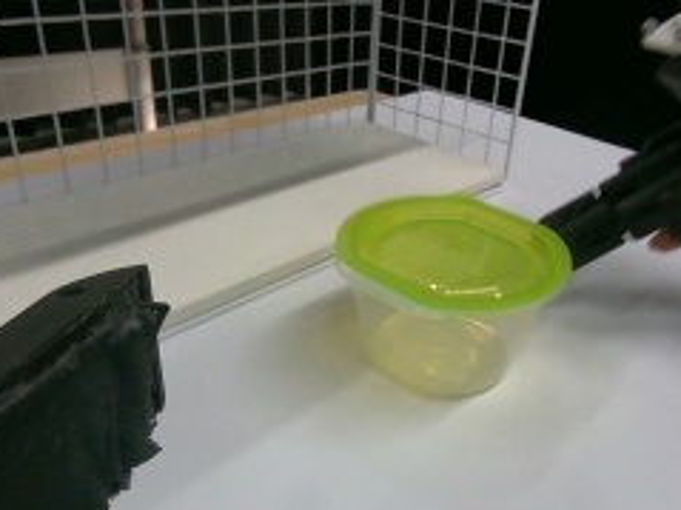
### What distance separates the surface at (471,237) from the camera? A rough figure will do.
30 cm

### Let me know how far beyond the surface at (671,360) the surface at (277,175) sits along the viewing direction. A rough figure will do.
15 cm

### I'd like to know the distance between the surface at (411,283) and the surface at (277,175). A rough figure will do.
24 cm

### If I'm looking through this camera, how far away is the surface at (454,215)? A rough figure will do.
32 cm

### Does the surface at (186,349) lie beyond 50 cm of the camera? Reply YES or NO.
NO

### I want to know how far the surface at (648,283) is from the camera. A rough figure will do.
38 cm

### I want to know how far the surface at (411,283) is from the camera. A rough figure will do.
25 cm

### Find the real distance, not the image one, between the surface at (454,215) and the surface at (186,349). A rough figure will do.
15 cm

